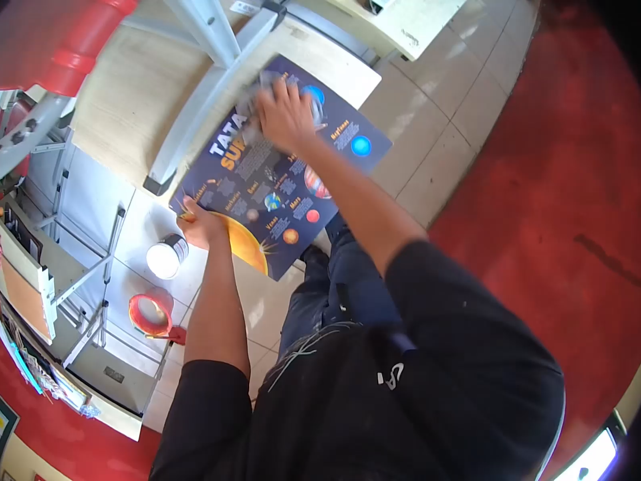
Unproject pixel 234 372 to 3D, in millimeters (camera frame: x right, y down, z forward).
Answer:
(-107, 168, 266)

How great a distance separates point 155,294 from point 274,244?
1.065 meters

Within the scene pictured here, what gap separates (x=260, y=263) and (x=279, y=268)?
42 mm

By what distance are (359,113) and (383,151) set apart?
94 mm

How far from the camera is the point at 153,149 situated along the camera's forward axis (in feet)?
1.357

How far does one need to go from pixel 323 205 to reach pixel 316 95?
8.89 inches

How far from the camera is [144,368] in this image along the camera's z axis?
1322 mm

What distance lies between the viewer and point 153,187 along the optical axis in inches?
15.49

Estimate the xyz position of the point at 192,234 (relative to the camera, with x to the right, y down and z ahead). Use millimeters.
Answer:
(-260, -13, 452)

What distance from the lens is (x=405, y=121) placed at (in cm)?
259.7

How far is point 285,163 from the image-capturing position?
468 millimetres

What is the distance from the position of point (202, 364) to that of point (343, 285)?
0.420 m

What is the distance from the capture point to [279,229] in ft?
1.676

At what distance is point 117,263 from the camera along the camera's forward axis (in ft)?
3.671

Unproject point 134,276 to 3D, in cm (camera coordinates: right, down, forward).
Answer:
(-111.0, 21.4, 115.3)

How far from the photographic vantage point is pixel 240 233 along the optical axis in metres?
0.500

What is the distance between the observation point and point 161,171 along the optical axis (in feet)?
1.278

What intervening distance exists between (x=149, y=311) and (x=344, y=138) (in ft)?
4.478
